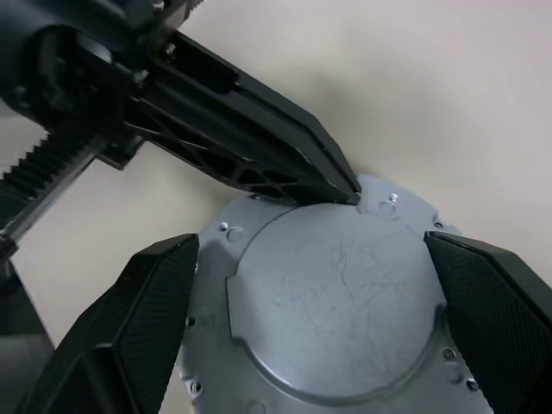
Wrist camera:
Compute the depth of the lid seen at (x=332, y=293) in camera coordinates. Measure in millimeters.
87
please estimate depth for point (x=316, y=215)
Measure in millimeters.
105
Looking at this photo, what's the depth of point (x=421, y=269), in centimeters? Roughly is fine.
9
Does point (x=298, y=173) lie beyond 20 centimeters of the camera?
no
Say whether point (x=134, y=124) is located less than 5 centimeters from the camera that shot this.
no
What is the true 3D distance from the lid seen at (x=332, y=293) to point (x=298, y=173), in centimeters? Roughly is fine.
3
